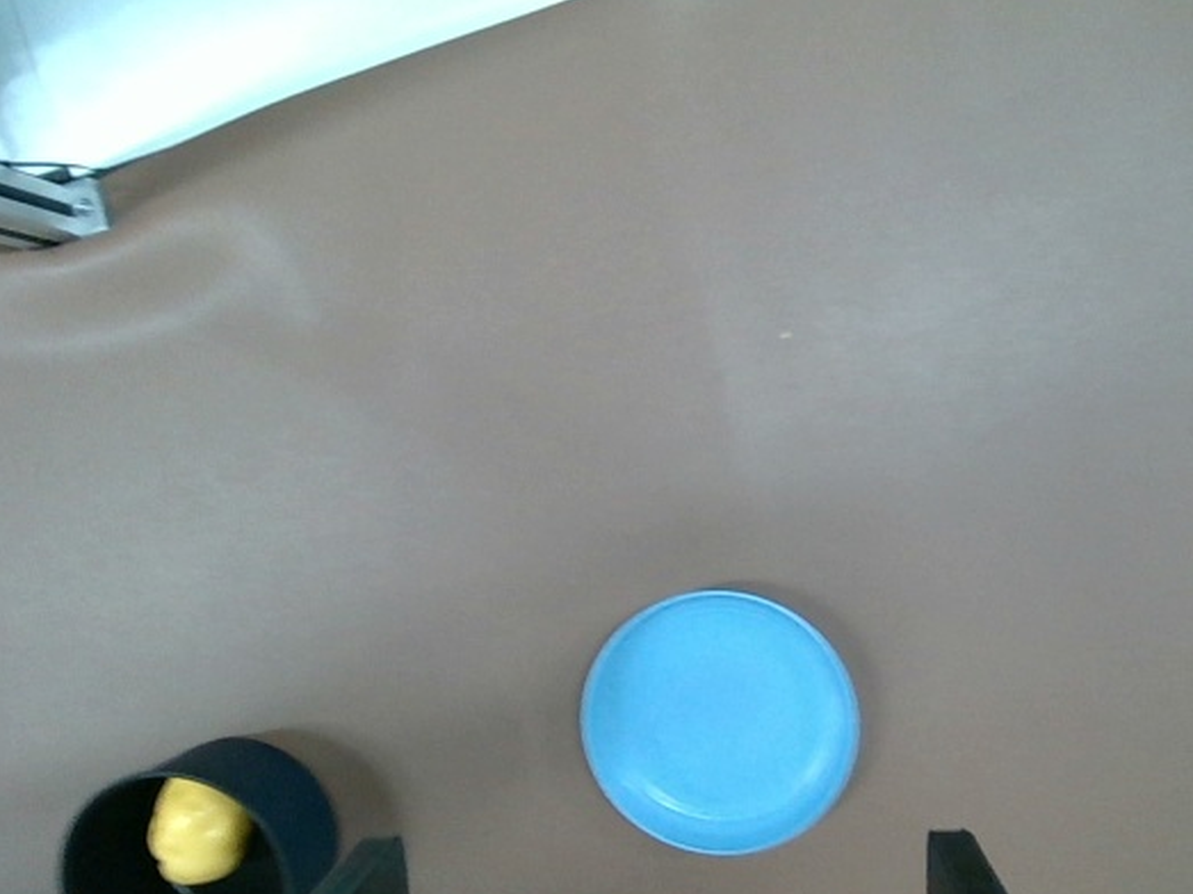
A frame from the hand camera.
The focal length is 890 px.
(1) Compare the blue plate seen at (717, 721) and the yellow potato. Which is longer in real life?
Solution: the blue plate
(2) With the yellow potato as the reference, is the blue plate seen at (717, 721) to its left or right in the image?
Solution: right
